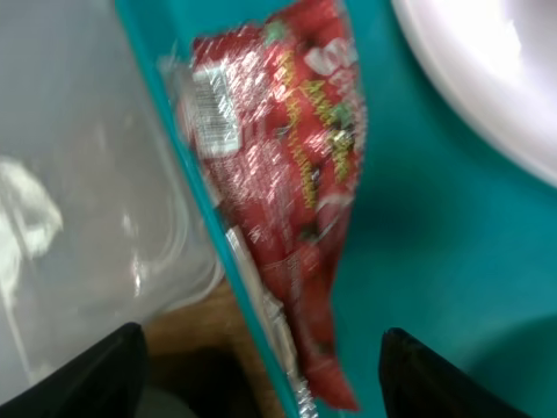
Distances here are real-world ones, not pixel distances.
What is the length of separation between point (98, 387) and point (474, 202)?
0.121 meters

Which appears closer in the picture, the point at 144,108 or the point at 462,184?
the point at 462,184

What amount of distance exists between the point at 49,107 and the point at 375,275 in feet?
0.579

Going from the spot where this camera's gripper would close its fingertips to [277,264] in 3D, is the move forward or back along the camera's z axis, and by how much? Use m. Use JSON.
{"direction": "forward", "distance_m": 0.027}

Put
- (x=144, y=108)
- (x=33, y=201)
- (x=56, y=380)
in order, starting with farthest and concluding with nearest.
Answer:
(x=33, y=201) > (x=144, y=108) > (x=56, y=380)

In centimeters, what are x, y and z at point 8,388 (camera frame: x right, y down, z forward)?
(-18.1, 12.0, 24.2)

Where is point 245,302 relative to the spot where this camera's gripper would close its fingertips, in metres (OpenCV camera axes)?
(-0.009, 0.004, 0.056)

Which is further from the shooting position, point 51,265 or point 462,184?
point 51,265

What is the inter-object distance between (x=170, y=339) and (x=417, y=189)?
0.140 meters

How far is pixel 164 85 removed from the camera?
14.5cm

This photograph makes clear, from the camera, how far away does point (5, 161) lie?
203 mm

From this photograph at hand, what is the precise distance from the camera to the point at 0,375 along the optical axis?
0.798 ft

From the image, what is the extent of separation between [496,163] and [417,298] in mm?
54

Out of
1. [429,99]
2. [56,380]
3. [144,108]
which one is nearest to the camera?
[56,380]

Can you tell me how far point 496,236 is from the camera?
5.03 inches

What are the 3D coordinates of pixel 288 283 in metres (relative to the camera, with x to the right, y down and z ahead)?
(0.003, 0.024, 0.120)

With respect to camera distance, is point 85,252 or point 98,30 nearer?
point 98,30

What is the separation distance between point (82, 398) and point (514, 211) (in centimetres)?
13.0

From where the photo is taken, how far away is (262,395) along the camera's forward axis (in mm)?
177

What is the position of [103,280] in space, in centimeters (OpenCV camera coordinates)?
(-9.1, 3.7, 19.1)

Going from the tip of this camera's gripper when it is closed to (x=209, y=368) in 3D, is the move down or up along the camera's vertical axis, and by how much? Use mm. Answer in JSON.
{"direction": "down", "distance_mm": 39}

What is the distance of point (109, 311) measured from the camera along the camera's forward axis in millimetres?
195

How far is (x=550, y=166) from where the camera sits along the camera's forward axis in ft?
0.324

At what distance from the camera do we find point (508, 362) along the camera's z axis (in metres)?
0.133

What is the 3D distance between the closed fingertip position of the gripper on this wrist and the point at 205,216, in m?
0.068

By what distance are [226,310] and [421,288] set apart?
86 mm

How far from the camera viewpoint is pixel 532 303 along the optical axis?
0.128 meters
